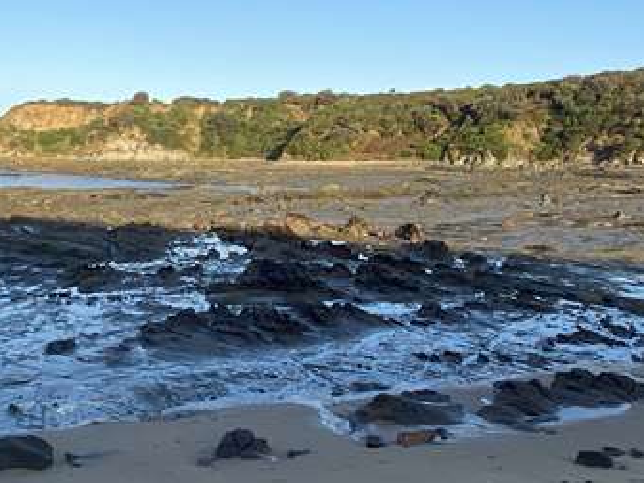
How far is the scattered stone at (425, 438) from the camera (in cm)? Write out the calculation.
Endpoints: (395, 441), (448, 434)
Real size ~ 37.7 cm
Apparent size = sqrt((448 - 395)**2 + (441 - 434)**2) = 53 px
Focal length ~ 860 px
Depth = focal length * real size / apparent size = 860 * 37.7 / 53 = 611.7 cm
